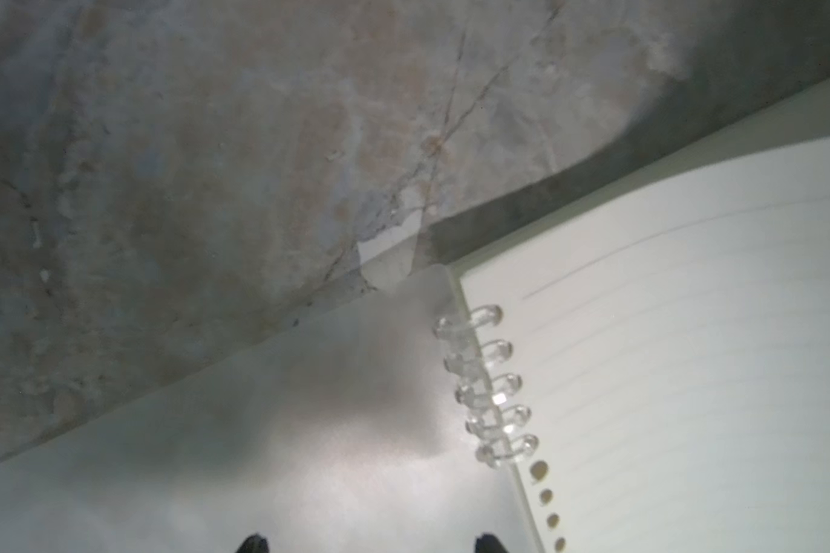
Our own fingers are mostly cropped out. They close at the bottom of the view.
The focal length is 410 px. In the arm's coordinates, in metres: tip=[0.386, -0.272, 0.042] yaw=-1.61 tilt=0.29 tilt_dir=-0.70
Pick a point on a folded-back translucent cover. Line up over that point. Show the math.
Folded-back translucent cover: at (205, 484)
Going straight down, the gripper lands at: (352, 467)
Offset right in the picture ~ -0.043 m
Offset up in the picture ~ -0.001 m
Picture right, in the arm's axes = (cos(yaw), sin(yaw)) = (cos(-1.61), sin(-1.61)) = (-0.039, -0.999)
Picture up, in the arm's axes = (-sin(yaw), cos(yaw)) = (0.999, -0.039)
Move = offset right * picture right + offset up * picture up = -0.043 * (-0.039, -0.999) + (-0.001) * (0.999, -0.039) = (0.001, 0.043) m
Goal = tip + move = (0.386, -0.272) + (0.001, 0.043) = (0.387, -0.229) m
Length of the move = sqrt(0.001**2 + 0.043**2) = 0.043 m
Lined up before moving (within 0.02 m)? 0.043 >= 0.02, so no
